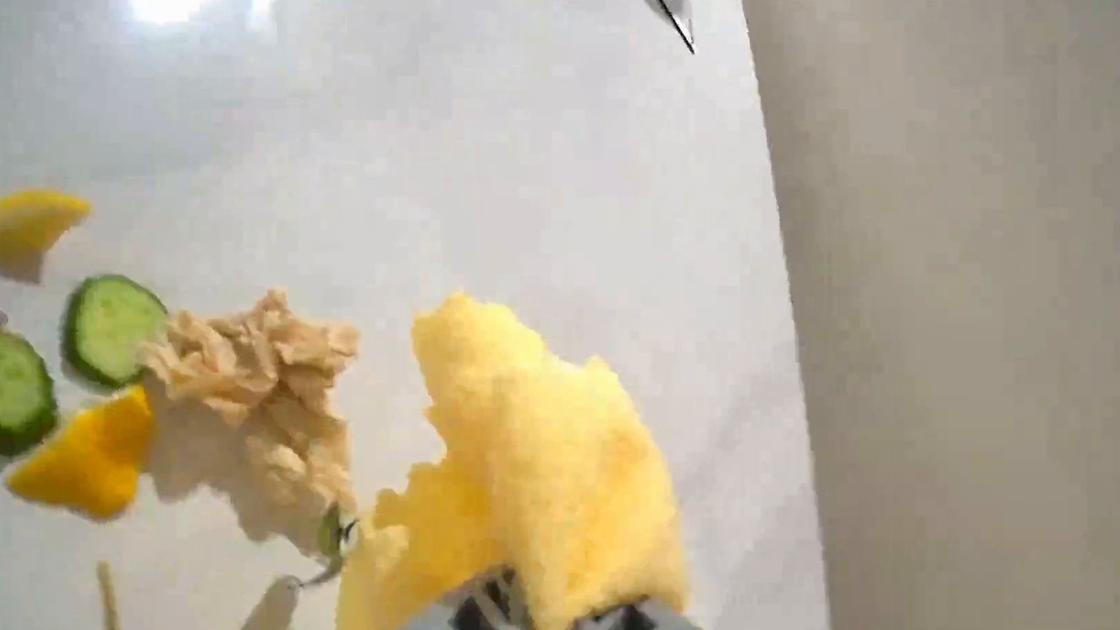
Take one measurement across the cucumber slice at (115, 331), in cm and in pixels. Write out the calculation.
True size ~ 2.1 cm
Edges: (68, 306), (141, 346)
Apparent size = sqrt((141 - 68)**2 + (346 - 306)**2) = 83 px
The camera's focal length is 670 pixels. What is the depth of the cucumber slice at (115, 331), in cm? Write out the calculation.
Depth = focal length * true size / apparent size = 670 * 2.1 / 83 = 17.0 cm
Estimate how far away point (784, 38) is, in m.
1.12
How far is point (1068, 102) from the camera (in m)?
0.82
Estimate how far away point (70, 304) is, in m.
0.16
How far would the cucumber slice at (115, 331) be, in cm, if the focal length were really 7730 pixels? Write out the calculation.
Depth = focal length * true size / apparent size = 7730 * 2.1 / 83 = 195.6 cm
